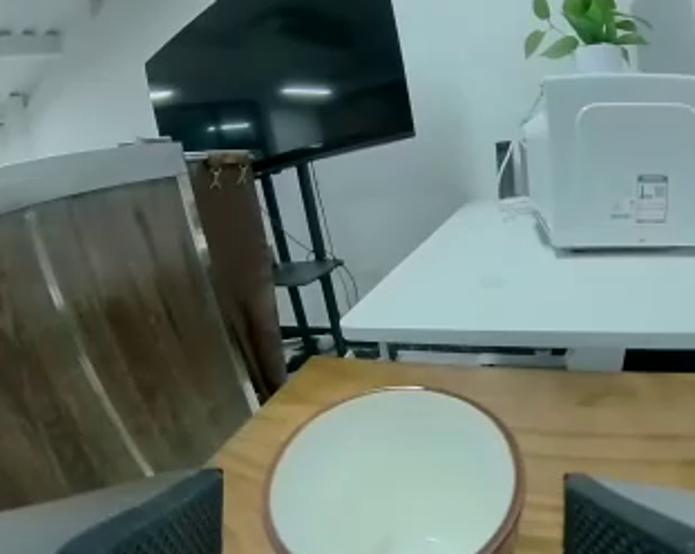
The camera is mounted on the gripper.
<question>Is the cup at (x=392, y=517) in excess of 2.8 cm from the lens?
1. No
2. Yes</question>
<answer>2. Yes</answer>
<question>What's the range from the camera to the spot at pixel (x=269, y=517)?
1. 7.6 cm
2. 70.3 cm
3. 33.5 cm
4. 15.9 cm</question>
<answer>1. 7.6 cm</answer>
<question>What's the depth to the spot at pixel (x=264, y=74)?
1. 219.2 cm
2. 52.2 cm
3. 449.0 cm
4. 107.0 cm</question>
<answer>4. 107.0 cm</answer>
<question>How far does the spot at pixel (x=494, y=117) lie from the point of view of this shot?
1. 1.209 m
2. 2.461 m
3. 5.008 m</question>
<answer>1. 1.209 m</answer>
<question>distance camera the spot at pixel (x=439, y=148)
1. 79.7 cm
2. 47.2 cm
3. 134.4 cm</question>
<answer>3. 134.4 cm</answer>
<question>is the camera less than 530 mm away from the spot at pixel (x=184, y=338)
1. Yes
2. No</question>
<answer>2. No</answer>
